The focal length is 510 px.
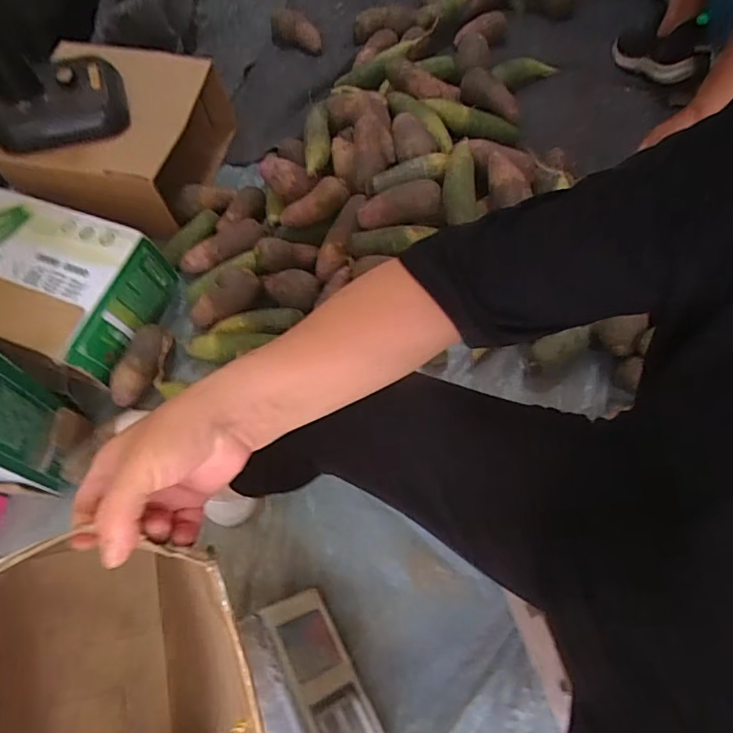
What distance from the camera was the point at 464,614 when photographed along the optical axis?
28.91 inches

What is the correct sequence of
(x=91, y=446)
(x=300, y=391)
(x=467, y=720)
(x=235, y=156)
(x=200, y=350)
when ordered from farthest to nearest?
(x=235, y=156), (x=200, y=350), (x=91, y=446), (x=467, y=720), (x=300, y=391)

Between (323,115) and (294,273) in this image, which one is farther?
(323,115)

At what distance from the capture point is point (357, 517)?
81.2 centimetres

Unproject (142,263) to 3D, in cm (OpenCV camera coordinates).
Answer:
(-40.4, -18.5, 94.5)

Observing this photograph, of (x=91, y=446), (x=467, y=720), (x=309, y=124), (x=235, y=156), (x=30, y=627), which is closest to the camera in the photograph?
(x=30, y=627)

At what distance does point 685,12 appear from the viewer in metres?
1.108

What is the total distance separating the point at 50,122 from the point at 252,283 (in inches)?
20.23

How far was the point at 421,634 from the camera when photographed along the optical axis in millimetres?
726

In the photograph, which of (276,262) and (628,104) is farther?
(628,104)

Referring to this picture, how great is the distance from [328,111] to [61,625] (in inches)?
43.99

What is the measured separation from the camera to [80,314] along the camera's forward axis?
0.878m

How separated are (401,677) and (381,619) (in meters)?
0.080

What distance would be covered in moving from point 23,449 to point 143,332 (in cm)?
27.7

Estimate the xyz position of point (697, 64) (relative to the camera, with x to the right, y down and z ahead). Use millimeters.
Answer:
(747, -679, 1161)

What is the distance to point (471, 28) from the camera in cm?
131.9

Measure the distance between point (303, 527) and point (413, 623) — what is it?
0.725ft

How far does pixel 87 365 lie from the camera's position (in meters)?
0.871

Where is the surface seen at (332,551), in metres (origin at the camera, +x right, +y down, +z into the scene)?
(-0.052, 0.289, 0.786)

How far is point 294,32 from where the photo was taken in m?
1.405

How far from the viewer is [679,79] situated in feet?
3.868

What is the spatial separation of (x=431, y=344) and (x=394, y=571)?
51.6cm

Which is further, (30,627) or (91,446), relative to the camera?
(91,446)
